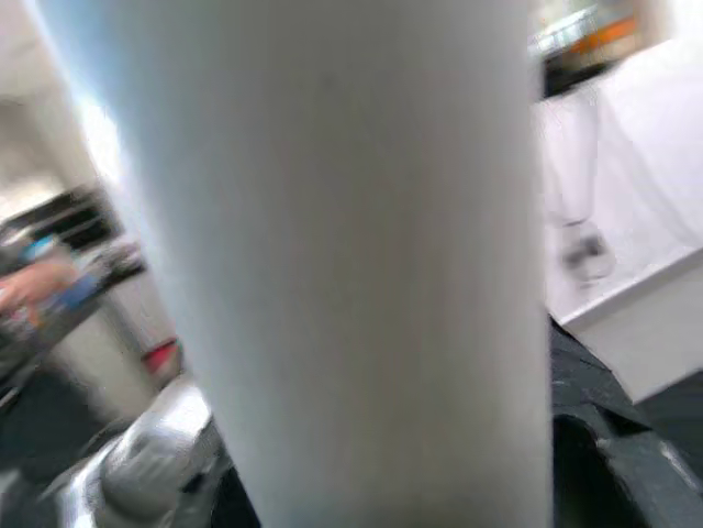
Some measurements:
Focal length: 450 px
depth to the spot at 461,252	4.7 cm
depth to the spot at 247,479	6.1 cm
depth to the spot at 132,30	3.8 cm
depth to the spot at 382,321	4.7 cm
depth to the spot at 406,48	4.0 cm
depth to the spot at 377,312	4.7 cm
